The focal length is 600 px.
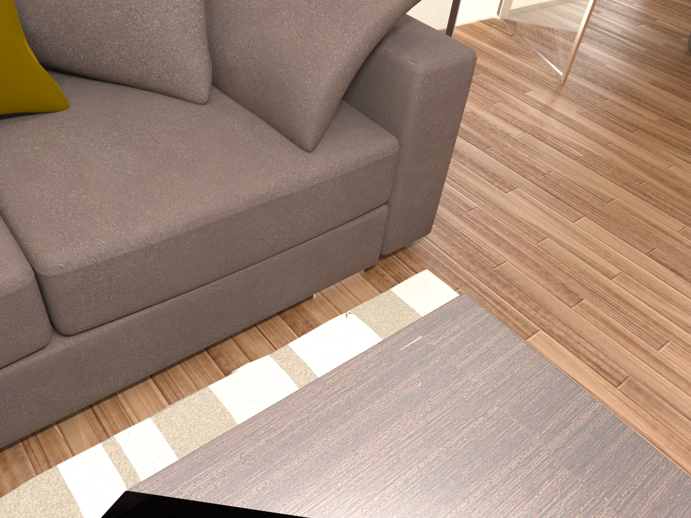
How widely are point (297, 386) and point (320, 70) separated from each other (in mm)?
863

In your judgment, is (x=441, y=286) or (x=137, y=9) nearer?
(x=137, y=9)

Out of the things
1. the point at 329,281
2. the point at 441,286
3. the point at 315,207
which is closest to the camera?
the point at 315,207

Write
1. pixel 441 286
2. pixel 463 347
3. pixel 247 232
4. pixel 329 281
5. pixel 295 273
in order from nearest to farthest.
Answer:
pixel 463 347, pixel 247 232, pixel 295 273, pixel 329 281, pixel 441 286

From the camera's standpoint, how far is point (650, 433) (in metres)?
1.72

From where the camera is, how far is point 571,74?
3578 mm

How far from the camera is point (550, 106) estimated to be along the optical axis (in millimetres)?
3221

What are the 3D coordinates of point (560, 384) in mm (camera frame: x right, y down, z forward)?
(395, 230, 1101)

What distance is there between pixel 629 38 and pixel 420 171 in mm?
3116

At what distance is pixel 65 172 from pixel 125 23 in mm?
449

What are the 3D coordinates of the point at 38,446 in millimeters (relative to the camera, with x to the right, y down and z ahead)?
(-765, 466, 1489)

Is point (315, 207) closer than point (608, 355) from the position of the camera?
Yes

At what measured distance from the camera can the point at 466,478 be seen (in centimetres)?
94

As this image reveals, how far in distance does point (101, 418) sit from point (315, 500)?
2.96 feet

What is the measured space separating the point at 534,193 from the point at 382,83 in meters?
1.13

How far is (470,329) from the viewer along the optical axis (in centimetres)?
118

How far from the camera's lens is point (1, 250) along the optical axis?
3.96ft

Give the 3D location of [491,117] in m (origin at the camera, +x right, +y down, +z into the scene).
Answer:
(0.75, -0.72, 3.06)

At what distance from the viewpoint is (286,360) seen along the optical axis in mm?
1765

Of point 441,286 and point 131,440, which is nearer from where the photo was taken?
point 131,440

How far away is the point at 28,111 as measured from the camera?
154 cm

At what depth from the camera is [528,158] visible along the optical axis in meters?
2.79

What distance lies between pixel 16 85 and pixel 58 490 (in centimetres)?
98
